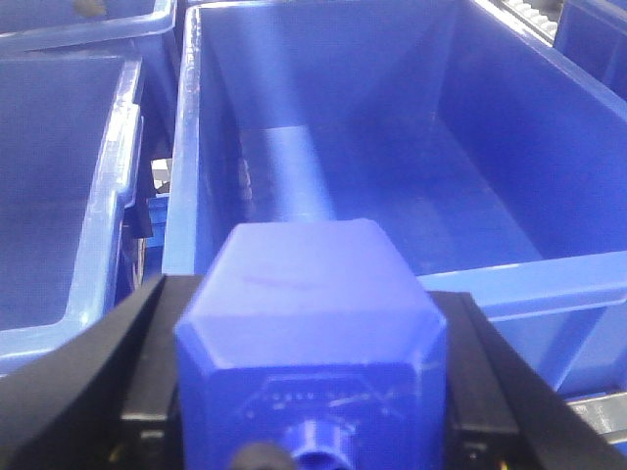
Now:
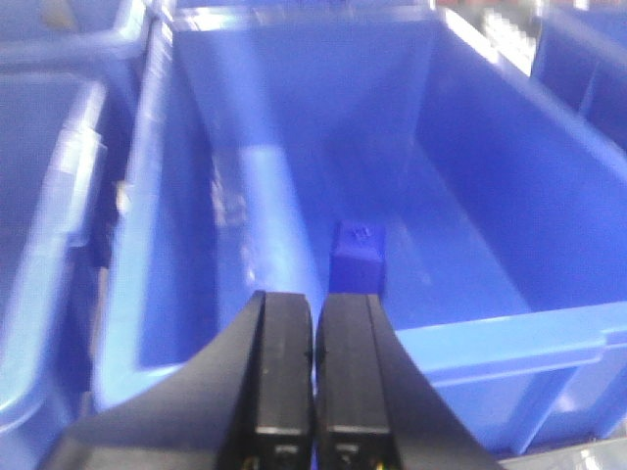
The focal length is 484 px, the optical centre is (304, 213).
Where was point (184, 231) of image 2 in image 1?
[219, 200]
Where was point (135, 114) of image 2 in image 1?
[170, 89]
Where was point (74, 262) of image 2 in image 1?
[124, 225]
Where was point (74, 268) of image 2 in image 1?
[126, 227]
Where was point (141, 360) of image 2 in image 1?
hidden
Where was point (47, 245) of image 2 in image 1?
[102, 204]
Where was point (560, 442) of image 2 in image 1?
[584, 394]
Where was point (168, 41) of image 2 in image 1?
[197, 20]
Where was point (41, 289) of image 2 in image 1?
[100, 241]
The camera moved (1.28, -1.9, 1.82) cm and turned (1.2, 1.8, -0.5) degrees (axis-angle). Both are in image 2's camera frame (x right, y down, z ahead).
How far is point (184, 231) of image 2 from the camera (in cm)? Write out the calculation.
Match in image 1: (219, 200)
Lens distortion: small
Corrected for the turn = (219, 200) rotated by (-1.2, -1.8, 0.5) degrees = (203, 209)
Disparity in y = 209 − 231 = -22 px
Pixels from centre = 209 − 213 = -4 px
Depth = (focal length × move down − pixels from centre × move ahead) / disparity = (484 × (-1.9) − (-4) × 1.82) / (-22) = (-919.6 − (-7.28)) / (-22) = -912.32 / (-22) = 41.5 cm
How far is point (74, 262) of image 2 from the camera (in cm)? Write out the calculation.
Match in image 1: (124, 225)
Lens distortion: small
Corrected for the turn = (124, 225) rotated by (-1.2, -1.8, 0.5) degrees = (106, 234)
Disparity in x = 106 − 74 = 32 px
Pixels from centre = 106 − 304 = -198 px
Depth = (focal length × move right − pixels from centre × move ahead) / disparity = (484 × 1.28 − (-198) × 1.82) / 32 = (619.52 − (-360.36)) / 32 = 979.88 / 32 = 30.6 cm
